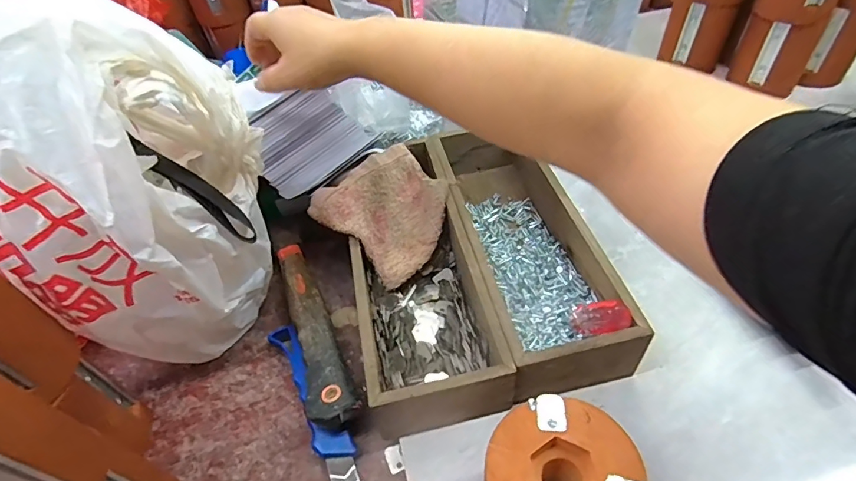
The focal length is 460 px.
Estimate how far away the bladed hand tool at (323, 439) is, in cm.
37.2
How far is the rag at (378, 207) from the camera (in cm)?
44.0
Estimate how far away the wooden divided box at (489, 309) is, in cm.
42.0
